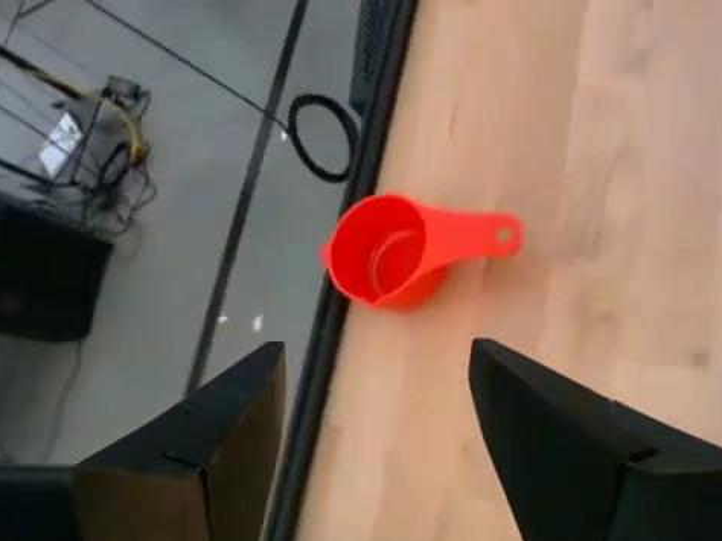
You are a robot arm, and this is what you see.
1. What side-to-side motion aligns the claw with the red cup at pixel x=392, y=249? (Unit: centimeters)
Right by 3.2 cm
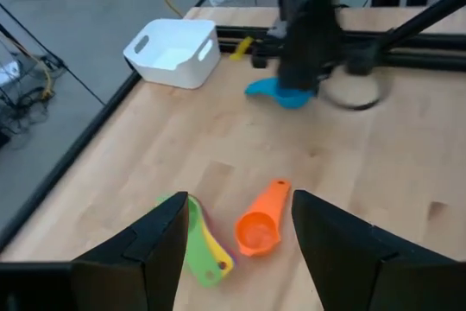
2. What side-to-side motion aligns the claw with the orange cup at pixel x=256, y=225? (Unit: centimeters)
Right by 4.5 cm
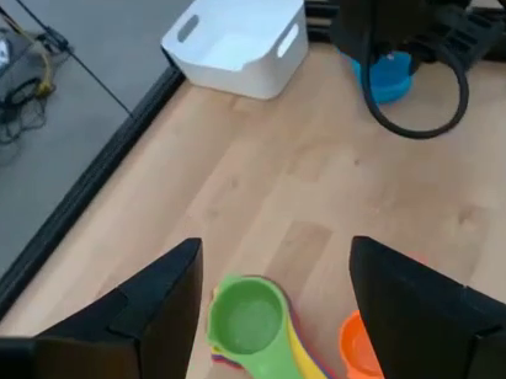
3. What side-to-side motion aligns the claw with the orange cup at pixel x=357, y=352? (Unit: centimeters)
Right by 9.1 cm
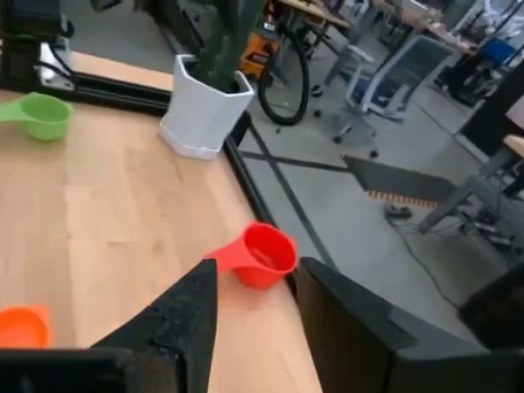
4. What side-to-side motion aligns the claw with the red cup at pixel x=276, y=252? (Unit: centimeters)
Right by 7.0 cm
